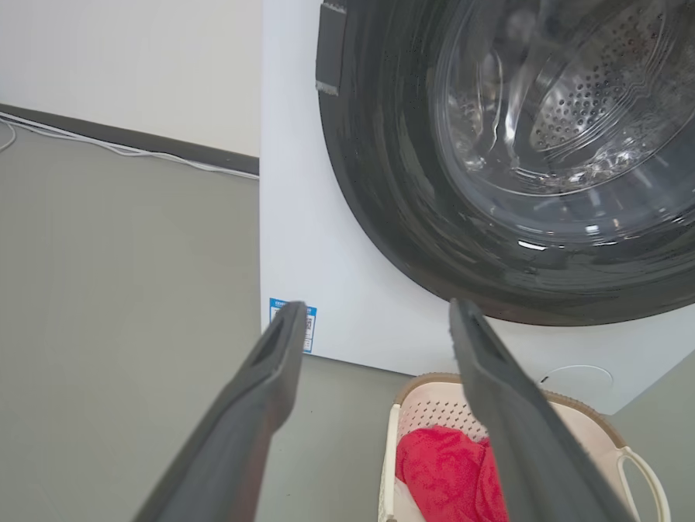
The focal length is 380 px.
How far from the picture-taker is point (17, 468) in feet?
1.58

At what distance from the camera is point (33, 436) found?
1.679 ft

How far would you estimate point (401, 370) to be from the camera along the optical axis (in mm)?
607

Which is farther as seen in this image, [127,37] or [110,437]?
[127,37]

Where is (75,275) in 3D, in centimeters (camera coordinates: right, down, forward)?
(-49.7, 2.6, 72.5)

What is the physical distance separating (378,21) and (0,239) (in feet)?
2.82

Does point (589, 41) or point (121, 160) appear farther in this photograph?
point (121, 160)

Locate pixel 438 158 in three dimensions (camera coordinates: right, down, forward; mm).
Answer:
(93, -106, 380)

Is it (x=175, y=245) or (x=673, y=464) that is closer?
(x=673, y=464)

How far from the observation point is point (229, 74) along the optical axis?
0.92 meters

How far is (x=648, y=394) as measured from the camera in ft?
2.14

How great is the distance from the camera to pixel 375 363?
605mm

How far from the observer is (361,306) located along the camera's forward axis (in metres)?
0.53

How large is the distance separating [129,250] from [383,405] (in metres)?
0.58

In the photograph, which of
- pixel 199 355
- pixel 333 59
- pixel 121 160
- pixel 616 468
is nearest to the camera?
pixel 333 59

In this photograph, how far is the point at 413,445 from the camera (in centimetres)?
52.1

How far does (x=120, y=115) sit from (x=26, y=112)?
280 millimetres

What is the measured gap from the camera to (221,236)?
85.1 cm

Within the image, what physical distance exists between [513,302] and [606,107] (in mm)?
229

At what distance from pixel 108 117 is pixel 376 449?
109.0 centimetres

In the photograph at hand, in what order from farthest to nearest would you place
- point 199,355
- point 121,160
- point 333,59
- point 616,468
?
point 121,160, point 199,355, point 616,468, point 333,59

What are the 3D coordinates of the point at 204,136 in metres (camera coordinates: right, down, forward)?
(-0.386, -0.337, 1.047)

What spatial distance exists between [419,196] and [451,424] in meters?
0.34
